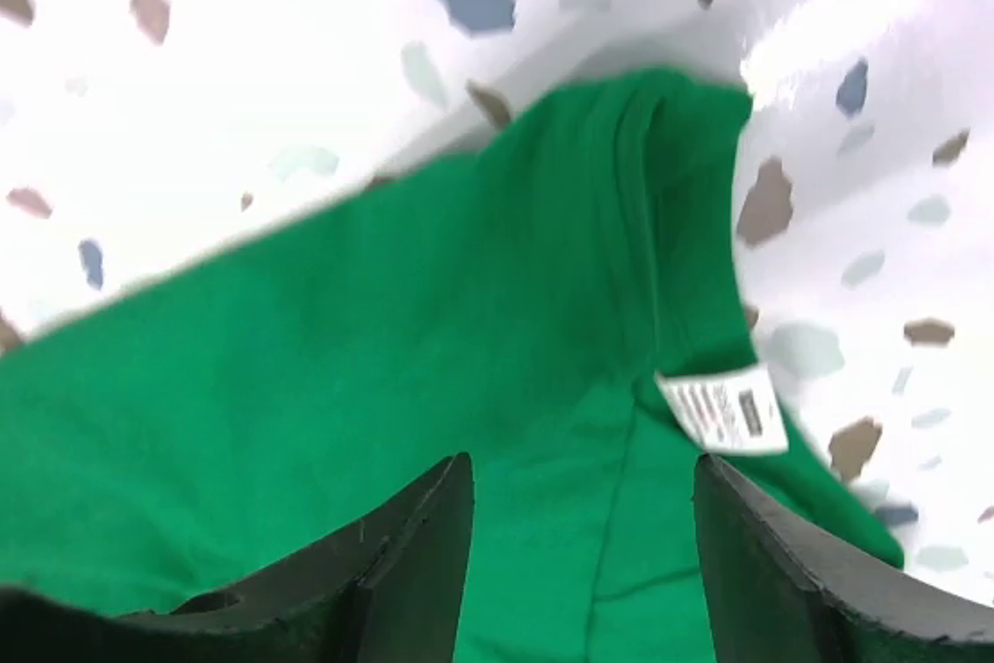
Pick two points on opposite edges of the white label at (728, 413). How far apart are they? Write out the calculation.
Physical size ≈ 3.0 cm
Opposite edges: (677, 420), (779, 407)
Apparent size = √((779 − 677)² + (420 − 407)²) = 103 px
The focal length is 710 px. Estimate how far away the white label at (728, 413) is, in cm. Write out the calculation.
Distance = focal length × physical size / apparent size = 710 × 3.0 / 103 = 20.7 cm
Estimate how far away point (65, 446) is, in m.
0.225
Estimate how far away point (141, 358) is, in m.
0.206
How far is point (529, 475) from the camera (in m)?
0.228
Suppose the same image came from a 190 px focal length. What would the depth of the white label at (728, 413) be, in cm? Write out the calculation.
Distance = focal length × physical size / apparent size = 190 × 3.0 / 103 = 5.5 cm
